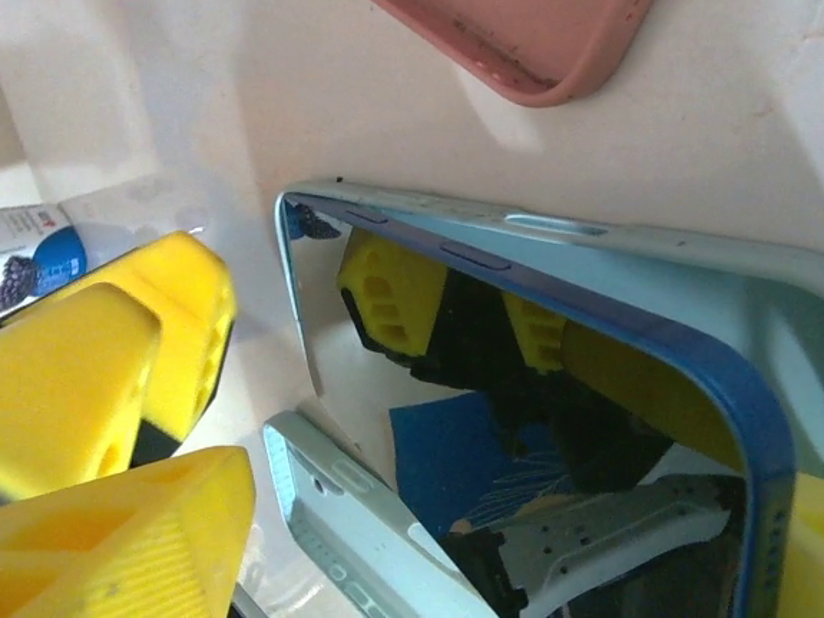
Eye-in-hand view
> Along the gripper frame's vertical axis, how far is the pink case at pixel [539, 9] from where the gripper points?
Shift 6.9 cm up.
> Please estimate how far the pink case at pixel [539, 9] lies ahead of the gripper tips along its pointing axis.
It's 4.2 cm.
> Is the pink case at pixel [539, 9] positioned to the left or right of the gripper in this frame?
That's right.
